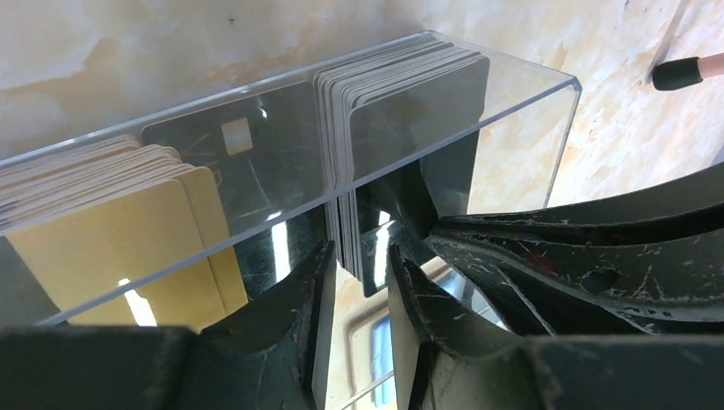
Q1. how far past the surface at column 195, row 0 is the surface at column 560, row 5, depth-wise
Answer in centimeters.
A1. I'd say 9.0 cm.

Q2. Please tell me the depth of the surface at column 630, row 174 as seen from the camera. Answer in centimeters.
A2. 38.4 cm.

Q3. Is the camera more than 6 cm away from the surface at column 578, row 289? Yes or no?
A3. Yes

Q4. At what distance from the camera does the surface at column 183, row 83 appear? Answer in centimeters.
A4. The surface at column 183, row 83 sits about 12.0 cm away.

Q5. Estimate depth: the surface at column 538, row 238. Answer in centimeters.
A5. Maybe 13.5 cm.

Q6. So how far away from us is the surface at column 482, row 202 in this picture? Answer in centimeters.
A6. I'd estimate 25.4 cm.

